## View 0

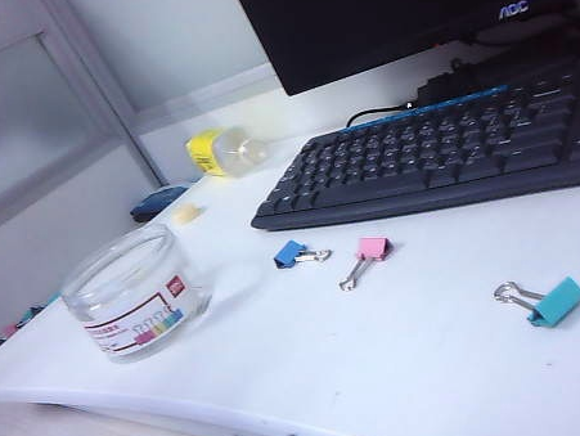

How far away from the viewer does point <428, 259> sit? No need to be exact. Approximately 39 centimeters.
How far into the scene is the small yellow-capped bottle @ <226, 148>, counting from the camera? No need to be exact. Approximately 76 centimeters.
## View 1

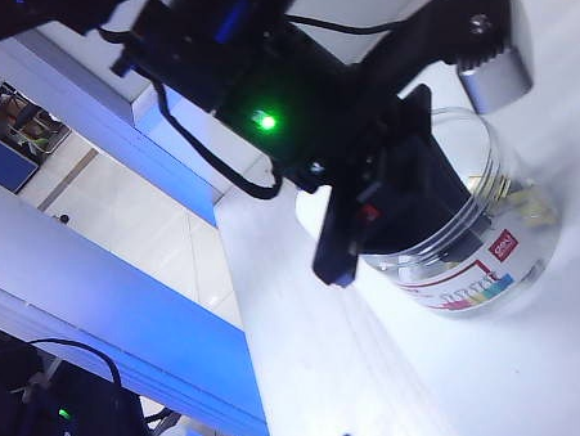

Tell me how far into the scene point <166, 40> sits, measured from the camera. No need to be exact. Approximately 25 centimeters.
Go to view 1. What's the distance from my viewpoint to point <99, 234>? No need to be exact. Approximately 361 centimeters.
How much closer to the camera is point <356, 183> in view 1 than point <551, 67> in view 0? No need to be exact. 26 centimeters.
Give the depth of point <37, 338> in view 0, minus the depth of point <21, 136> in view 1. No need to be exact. -443 centimeters.
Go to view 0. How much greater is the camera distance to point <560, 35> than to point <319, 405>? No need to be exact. Approximately 22 centimeters.
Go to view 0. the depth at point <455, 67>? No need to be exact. Approximately 59 centimeters.
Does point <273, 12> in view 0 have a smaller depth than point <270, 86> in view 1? No.
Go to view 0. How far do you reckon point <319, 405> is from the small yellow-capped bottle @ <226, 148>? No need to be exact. Approximately 49 centimeters.
